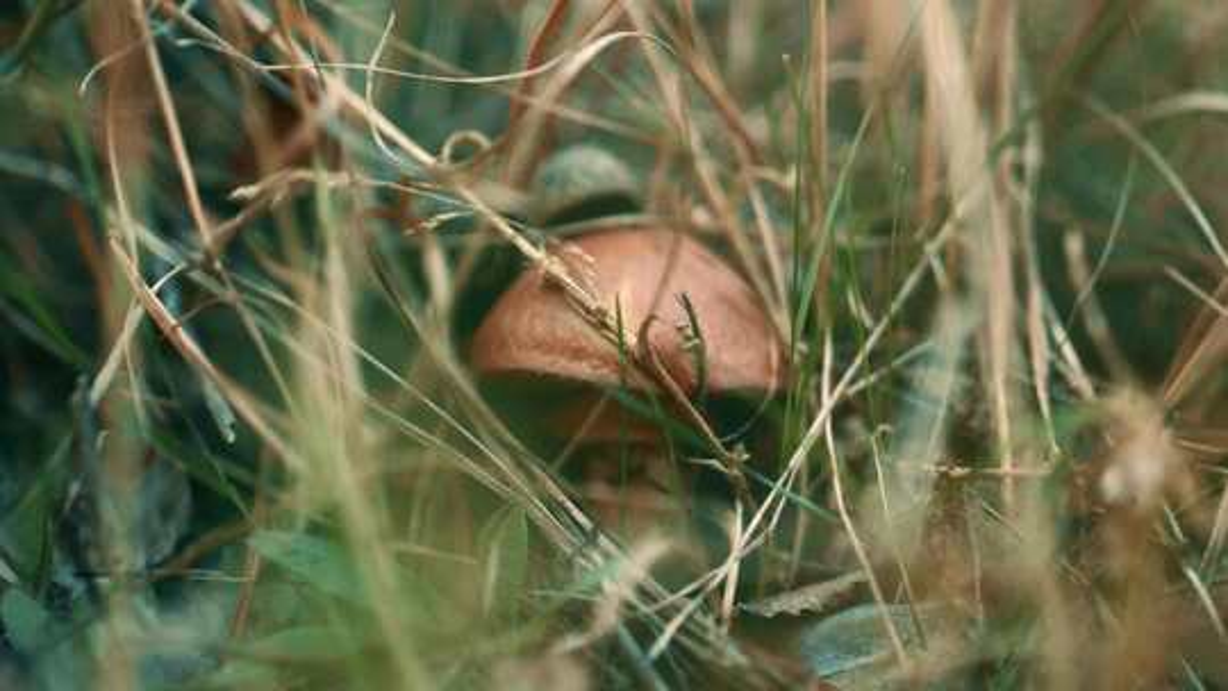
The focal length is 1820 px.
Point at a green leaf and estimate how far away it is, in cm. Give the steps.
Location: (856, 639)
Edge pixels: (803, 655), (926, 610)
Span in the image = sqrt((926 - 803)**2 + (655 - 610)**2) = 131 px
True span ~ 2.5 cm
Distance from the camera = focal length * true span / span in the image = 1820 * 2.5 / 131 = 34.7 cm
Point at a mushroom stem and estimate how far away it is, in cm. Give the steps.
Location: (631, 487)
Edge pixels: (585, 462), (681, 512)
Span in the image = sqrt((681 - 585)**2 + (512 - 462)**2) = 108 px
True span ~ 2.3 cm
Distance from the camera = focal length * true span / span in the image = 1820 * 2.3 / 108 = 38.8 cm
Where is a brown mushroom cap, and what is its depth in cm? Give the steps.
Location: (637, 298)
Edge pixels: (487, 317), (767, 319)
Span in the image = sqrt((767 - 487)**2 + (319 - 317)**2) = 280 px
True span ~ 5.8 cm
Distance from the camera = focal length * true span / span in the image = 1820 * 5.8 / 280 = 37.7 cm
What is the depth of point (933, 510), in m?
0.354
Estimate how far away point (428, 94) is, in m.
0.460
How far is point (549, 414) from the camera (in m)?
0.395
